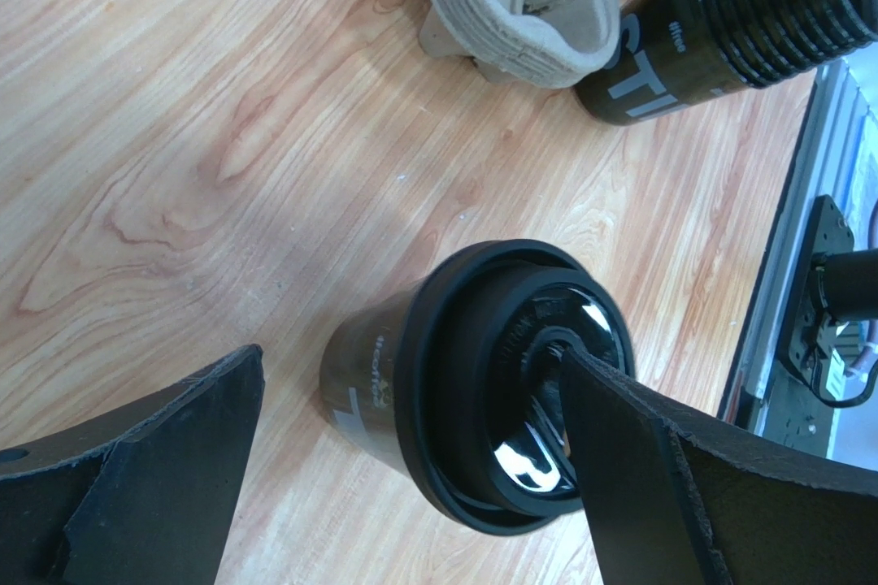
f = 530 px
Tell the distance of the fingers tips to the takeout coffee at pixel (471, 390). (Unit: cm) 2.0 centimeters
